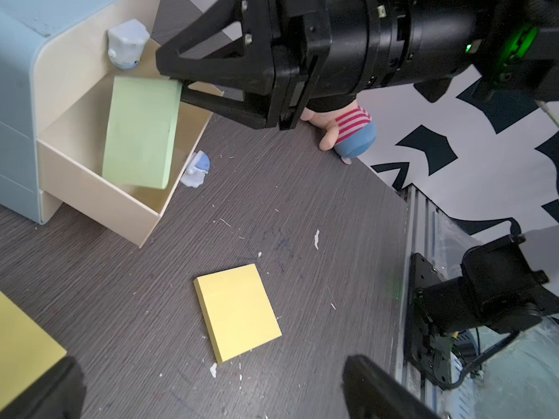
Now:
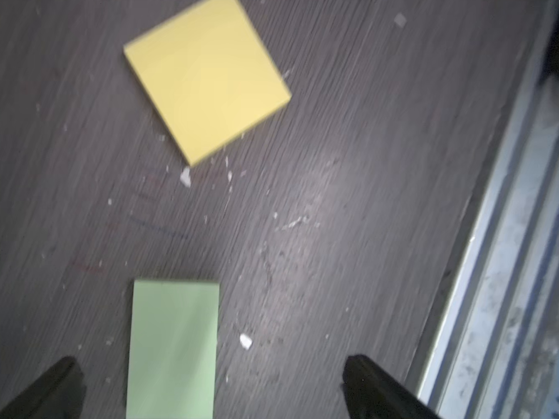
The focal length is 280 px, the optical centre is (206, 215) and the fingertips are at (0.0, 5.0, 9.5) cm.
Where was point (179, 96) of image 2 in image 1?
[221, 315]
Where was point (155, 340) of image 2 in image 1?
out of view
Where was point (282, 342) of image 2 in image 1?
out of view
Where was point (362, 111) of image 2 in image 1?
[317, 354]
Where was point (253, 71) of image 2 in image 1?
[262, 313]
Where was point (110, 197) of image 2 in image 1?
[162, 371]
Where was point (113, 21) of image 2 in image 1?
[190, 258]
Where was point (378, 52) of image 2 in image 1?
[323, 320]
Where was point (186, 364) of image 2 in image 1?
out of view
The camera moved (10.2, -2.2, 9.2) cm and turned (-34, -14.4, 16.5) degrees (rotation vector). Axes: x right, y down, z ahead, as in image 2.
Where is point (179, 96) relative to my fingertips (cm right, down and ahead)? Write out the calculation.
Same point in image 1: (221, 315)
Lens distortion: small
Corrected for the turn = (221, 315) rotated by (34, 14.4, -16.5) degrees = (298, 126)
Disparity in x = 298 − 179 = 119 px
Pixels from centre = 298 − 206 = 92 px
Depth = (focal length × move right − pixels from centre × move ahead) / disparity = (280 × 10.2 − 92 × 9.2) / 119 = (2856 − 846.4) / 119 = 2009.6 / 119 = 16.9 cm
Right of the camera ≈ -1.6 cm
Down from the camera ≈ -6.7 cm
From the fingertips = (right, down, depth) − fingertips = (-1.6, -6.7, 16.9) − (0.0, 5.0, 9.5) = (-1.6, -11.7, 7.4) cm
If I closed now, would that point be between the fingertips? no
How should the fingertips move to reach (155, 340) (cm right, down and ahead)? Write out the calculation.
Same point in image 1: out of view, so can't triangulate
Estimated depth ≈ 16.5 cm
Right of the camera ≈ -3.1 cm
Down from the camera ≈ 7.0 cm
From the fingertips = (right, down, depth) − fingertips = (-3.1, 7.0, 16.5) − (0.0, 5.0, 9.5) = (-3.1, 2.0, 7.0) cm
If I closed now, would that point be between the fingertips? no
